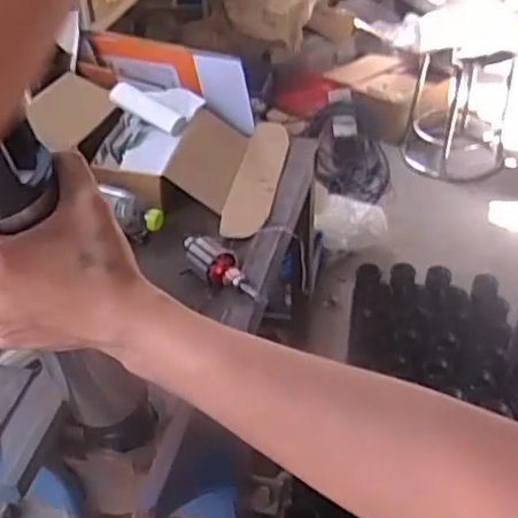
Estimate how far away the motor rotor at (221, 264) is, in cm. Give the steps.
Endpoints: (184, 240), (258, 300)
Actual span ≈ 13.4 cm
Span in the image = √((258 − 184)² + (300 − 240)²) = 95 px
Focal length ≈ 680 px
Depth = focal length × actual span ÷ span in the image = 680 × 13.4 ÷ 95 = 95.9 cm
